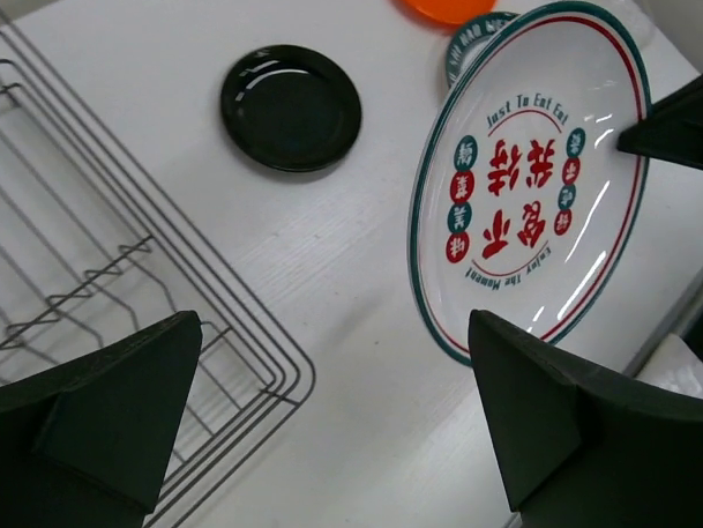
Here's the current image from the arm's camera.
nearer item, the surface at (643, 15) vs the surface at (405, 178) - The surface at (405, 178).
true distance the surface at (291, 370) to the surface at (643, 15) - 70 cm.
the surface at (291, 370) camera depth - 42 cm.
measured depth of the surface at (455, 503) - 43 cm.
